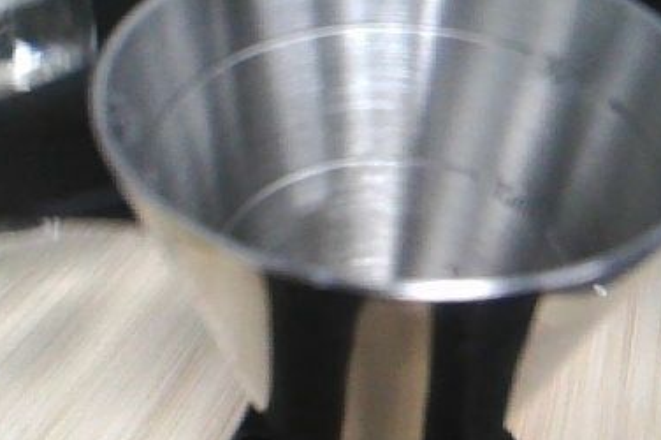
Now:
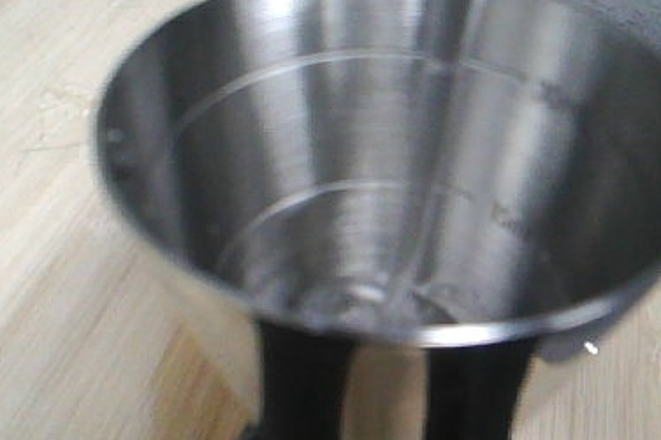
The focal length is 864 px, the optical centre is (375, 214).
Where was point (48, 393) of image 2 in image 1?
out of view
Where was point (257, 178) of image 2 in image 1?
moved
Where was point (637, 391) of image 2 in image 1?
out of view
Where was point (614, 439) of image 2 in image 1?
out of view
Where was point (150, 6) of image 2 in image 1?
hidden
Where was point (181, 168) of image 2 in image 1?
moved
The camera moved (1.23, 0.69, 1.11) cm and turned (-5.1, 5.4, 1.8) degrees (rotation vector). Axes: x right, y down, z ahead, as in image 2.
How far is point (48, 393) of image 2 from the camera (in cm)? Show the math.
Match in image 1: out of view, so can't triangulate
Estimated depth: about 20.8 cm
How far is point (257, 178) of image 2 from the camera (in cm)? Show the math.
Match in image 1: it moved, so can't triangulate
Estimated depth: about 11.9 cm
